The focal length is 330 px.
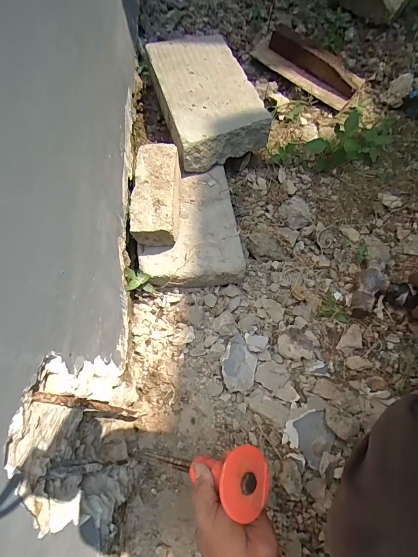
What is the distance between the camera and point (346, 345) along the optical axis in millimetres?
623

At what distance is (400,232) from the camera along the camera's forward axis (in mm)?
692

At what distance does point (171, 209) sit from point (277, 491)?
490 millimetres

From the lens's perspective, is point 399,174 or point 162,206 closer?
point 162,206

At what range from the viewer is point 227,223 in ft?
2.14

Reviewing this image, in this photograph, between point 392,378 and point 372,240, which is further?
point 372,240

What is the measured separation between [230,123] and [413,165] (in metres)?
0.44

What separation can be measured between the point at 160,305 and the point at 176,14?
0.87 m

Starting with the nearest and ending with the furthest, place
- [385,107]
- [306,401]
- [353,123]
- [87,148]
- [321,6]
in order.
[87,148], [306,401], [353,123], [385,107], [321,6]

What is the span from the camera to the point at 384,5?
33.95 inches

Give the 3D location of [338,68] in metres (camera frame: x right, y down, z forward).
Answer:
(0.321, -0.521, 0.822)

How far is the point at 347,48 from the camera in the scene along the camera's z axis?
919 millimetres

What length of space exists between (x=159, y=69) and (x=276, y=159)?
1.112 ft

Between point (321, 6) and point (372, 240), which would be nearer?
point (372, 240)

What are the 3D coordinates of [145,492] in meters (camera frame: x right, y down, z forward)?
(-0.109, 0.368, 0.569)

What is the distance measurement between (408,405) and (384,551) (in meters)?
0.09

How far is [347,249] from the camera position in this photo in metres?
0.70

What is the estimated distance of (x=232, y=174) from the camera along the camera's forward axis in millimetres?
791

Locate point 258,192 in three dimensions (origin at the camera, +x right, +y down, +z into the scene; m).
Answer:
(0.114, -0.198, 0.763)

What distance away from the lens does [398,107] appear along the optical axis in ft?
2.67

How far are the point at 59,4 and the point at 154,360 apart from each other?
21.73 inches

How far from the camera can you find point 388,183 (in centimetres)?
76.2

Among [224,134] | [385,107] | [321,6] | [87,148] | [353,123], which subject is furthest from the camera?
[321,6]
